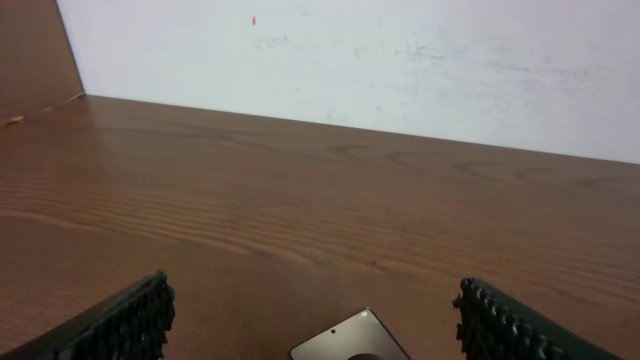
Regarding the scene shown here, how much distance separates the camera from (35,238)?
1.044 feet

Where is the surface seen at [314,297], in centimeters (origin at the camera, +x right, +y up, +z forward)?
(-0.7, -10.4, 28.8)

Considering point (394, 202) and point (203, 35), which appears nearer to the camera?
point (394, 202)

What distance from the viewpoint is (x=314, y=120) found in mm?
633

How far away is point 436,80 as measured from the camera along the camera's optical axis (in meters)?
0.56

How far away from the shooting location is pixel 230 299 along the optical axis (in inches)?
10.94

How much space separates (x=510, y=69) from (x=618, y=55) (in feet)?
0.52

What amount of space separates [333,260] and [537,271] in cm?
21.5

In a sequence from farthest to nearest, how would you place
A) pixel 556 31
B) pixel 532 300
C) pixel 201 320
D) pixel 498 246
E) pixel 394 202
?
pixel 556 31
pixel 394 202
pixel 498 246
pixel 532 300
pixel 201 320

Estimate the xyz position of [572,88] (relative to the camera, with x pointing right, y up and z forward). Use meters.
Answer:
(0.424, 0.156, 0.544)

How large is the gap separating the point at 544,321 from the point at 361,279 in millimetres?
248

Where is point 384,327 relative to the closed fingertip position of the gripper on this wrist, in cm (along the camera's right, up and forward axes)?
(5.0, -8.3, 16.2)

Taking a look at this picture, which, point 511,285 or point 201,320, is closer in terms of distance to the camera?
point 201,320

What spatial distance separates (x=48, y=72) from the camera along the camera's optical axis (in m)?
0.61

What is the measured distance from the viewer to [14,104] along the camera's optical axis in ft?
1.84

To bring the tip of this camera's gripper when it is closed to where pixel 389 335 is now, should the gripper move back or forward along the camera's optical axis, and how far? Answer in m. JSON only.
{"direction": "forward", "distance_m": 0.157}

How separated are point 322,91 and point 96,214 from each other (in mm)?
405

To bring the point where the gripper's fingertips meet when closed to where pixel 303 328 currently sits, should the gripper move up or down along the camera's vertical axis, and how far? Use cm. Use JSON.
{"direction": "down", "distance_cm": 8.6}

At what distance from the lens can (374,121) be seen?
616mm

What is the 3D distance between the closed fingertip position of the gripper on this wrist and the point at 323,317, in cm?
19.3

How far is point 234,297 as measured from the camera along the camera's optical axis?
0.916ft

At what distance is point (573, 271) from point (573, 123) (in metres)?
0.36

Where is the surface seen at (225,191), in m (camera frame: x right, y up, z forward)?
(-0.122, -0.014, 0.411)

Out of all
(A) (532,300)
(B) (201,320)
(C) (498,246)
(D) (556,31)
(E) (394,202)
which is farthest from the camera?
(D) (556,31)

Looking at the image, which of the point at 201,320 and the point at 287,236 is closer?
the point at 201,320

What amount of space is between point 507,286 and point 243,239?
10.59 inches

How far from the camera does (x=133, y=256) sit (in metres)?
0.31
